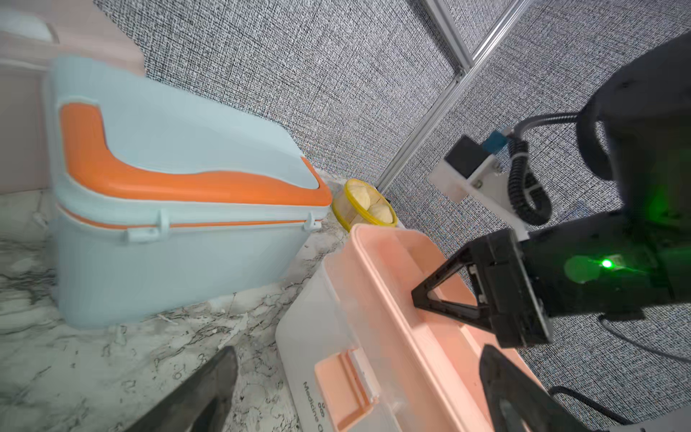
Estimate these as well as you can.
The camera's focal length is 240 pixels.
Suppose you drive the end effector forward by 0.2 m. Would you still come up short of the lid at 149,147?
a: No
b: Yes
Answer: a: No
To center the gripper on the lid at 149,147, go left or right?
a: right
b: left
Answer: b: left
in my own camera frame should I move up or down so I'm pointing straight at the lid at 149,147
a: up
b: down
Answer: a: up
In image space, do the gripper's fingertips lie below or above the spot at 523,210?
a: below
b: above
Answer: a: below
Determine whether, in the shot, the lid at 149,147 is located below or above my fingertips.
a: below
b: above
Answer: b: above
